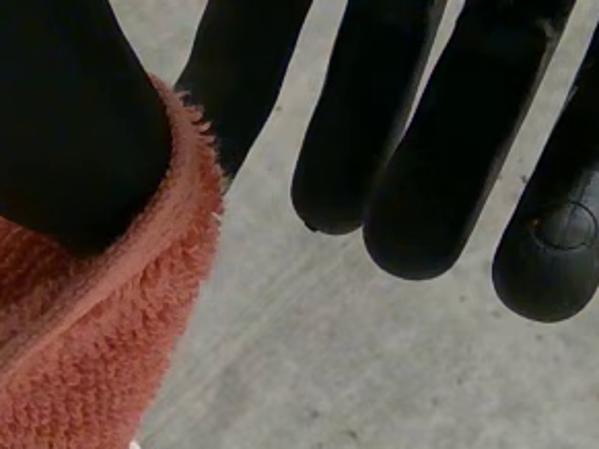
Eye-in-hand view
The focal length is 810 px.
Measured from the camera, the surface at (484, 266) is 27.2 inches away.
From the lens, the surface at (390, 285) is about 28.2 inches away.
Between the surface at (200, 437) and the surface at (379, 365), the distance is 7.3 inches.
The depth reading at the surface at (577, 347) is 25.8 inches.
